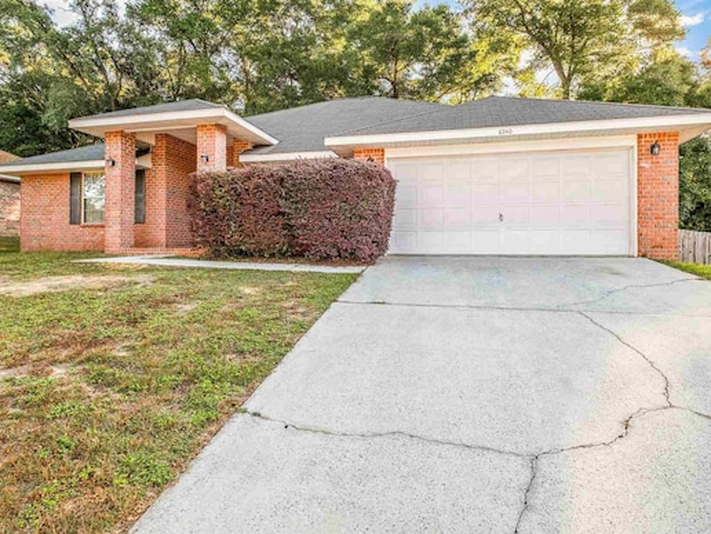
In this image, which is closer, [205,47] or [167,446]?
[167,446]

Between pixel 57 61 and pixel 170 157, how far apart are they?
16.3 metres

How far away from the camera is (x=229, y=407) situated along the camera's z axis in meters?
2.47

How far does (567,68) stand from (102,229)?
22537 mm

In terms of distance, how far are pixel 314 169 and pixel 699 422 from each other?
6141mm

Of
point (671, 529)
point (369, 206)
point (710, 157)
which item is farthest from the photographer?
point (710, 157)

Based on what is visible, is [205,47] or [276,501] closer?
[276,501]

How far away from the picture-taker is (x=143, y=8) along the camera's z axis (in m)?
20.7

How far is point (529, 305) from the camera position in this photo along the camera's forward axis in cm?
468

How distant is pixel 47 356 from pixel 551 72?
26.3 metres

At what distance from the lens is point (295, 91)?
22.8 metres

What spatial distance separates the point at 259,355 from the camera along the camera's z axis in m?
3.22

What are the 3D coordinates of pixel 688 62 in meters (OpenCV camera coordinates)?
(13.94, -8.57, 17.68)

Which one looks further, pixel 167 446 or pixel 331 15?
pixel 331 15

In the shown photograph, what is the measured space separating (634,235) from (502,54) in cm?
1842

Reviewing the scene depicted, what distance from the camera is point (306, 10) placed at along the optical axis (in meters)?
23.7

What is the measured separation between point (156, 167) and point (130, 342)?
8.69 metres

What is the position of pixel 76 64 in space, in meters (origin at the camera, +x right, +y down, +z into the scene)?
(-14.08, -10.23, 21.04)

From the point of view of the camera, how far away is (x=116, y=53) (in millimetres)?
21352

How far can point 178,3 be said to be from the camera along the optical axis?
21631 millimetres

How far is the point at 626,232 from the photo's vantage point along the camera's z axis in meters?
8.02

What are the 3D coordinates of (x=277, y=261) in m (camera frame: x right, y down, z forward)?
(-1.43, -0.11, 7.76)

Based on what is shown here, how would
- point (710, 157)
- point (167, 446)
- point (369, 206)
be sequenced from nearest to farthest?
point (167, 446) → point (369, 206) → point (710, 157)
